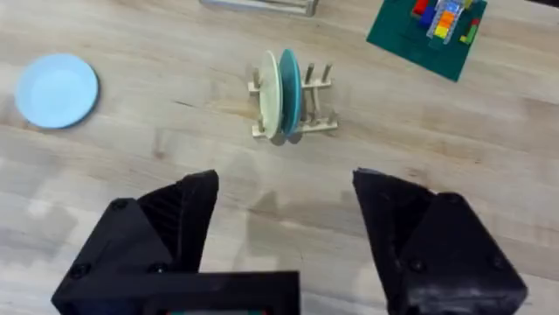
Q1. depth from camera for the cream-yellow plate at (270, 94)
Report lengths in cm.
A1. 40.8 cm

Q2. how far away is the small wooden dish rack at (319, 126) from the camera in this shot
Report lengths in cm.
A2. 47.6 cm

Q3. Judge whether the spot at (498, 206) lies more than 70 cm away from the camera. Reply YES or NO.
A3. NO

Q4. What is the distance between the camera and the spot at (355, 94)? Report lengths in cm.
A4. 50.0 cm

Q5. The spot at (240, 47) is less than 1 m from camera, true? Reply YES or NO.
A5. YES

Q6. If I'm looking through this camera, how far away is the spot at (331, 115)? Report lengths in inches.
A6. 19.3 in

